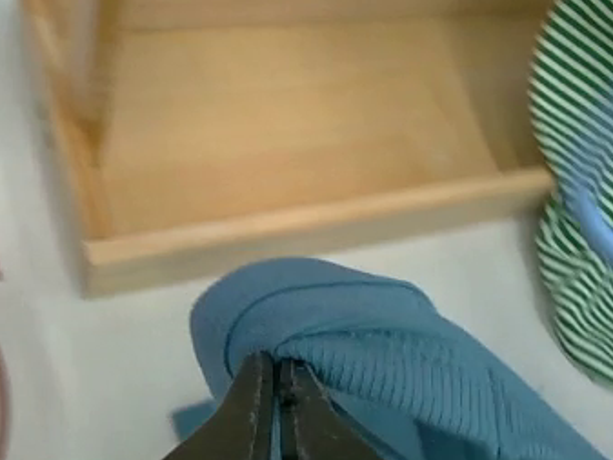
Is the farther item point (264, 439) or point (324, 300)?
point (324, 300)

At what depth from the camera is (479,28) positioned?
0.72m

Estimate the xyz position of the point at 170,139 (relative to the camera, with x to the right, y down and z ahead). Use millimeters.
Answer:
(-102, -67, 535)

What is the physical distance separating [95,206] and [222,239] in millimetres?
80

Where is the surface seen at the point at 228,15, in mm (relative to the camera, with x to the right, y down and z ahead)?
(-65, -176, 598)

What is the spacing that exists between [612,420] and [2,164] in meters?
0.48

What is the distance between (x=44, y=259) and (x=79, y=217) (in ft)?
0.18

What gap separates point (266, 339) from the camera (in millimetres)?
153

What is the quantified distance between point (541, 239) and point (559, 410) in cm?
13.8

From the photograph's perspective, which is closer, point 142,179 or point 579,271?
point 142,179

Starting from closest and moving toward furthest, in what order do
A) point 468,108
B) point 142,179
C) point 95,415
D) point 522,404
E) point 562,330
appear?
point 522,404
point 95,415
point 142,179
point 562,330
point 468,108

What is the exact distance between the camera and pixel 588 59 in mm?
568

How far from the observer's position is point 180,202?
0.51 m

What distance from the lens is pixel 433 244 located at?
566 millimetres

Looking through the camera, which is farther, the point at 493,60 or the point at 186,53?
the point at 493,60

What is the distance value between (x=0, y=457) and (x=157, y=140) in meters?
0.29

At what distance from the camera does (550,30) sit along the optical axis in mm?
567

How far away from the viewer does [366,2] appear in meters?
0.65

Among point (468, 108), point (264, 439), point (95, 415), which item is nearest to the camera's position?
point (264, 439)

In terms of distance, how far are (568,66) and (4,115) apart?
0.43 m

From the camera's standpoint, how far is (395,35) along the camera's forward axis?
676mm

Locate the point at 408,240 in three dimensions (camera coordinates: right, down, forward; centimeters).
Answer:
(8.0, 0.9, 56.0)

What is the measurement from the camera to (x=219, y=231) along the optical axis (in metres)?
0.45
